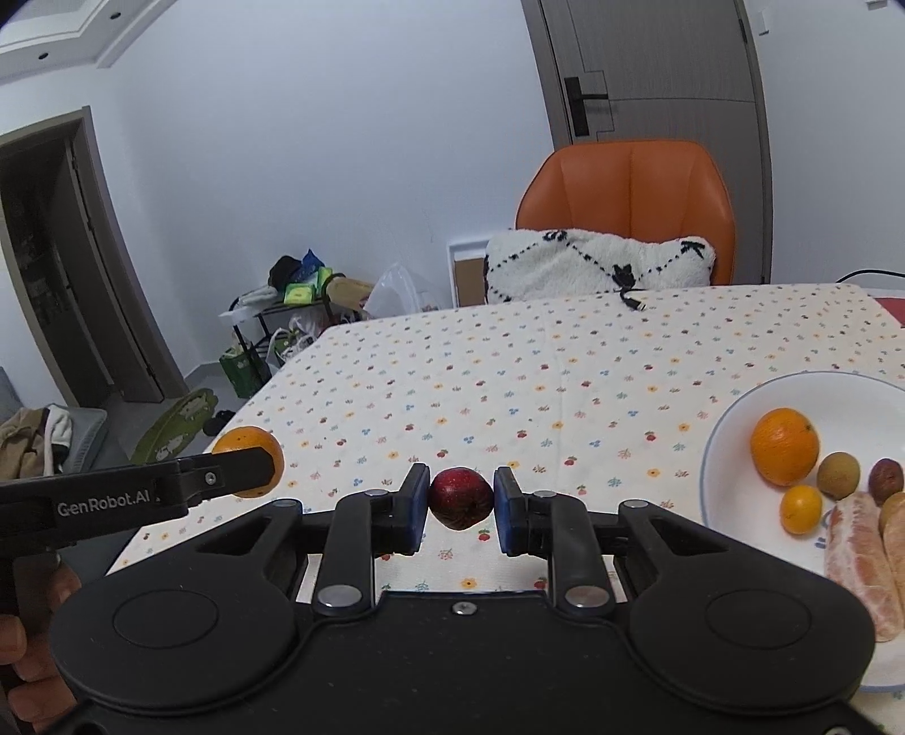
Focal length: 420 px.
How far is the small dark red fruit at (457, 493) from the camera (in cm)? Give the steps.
Physical span ~ 1.9 cm
Edge pixels: (444, 470), (475, 524)
Span in the image = sqrt((475 - 444)**2 + (524 - 470)**2) = 62 px
Depth = focal length * physical span / span in the image = 420 * 1.9 / 62 = 12.9 cm
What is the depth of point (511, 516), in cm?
9.8
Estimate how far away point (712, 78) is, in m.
1.087
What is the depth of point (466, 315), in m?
0.489
